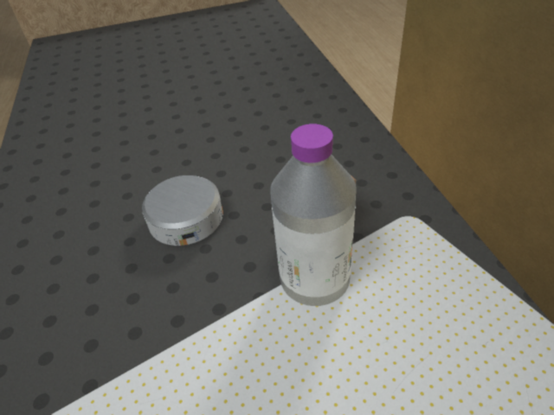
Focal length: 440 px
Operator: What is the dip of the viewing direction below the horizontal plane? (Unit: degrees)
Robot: 44
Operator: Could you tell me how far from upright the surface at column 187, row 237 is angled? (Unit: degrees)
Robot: 0
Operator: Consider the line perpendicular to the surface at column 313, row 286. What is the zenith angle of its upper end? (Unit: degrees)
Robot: 90
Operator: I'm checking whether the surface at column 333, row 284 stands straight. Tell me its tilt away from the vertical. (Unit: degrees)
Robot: 0
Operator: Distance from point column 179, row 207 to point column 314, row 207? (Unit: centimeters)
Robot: 19.7
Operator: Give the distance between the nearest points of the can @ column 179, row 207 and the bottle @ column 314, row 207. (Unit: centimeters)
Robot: 9.1
